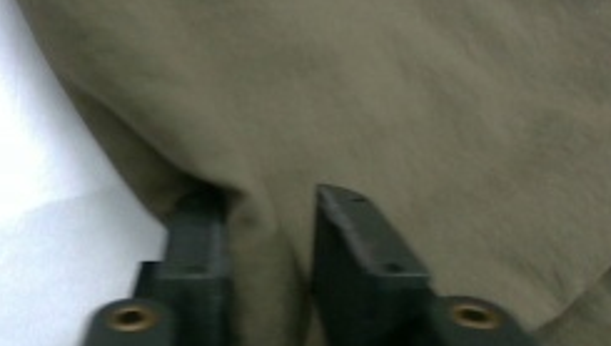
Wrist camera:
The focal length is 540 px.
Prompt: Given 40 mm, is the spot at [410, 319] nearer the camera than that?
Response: No.

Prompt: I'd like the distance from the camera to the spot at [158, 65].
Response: 91 mm.

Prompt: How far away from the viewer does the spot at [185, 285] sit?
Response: 70 mm.

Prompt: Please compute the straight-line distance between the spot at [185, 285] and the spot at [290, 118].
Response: 58 mm.

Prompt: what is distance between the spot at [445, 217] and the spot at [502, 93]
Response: 53 mm.

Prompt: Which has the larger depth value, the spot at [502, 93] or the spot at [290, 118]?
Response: The spot at [502, 93].

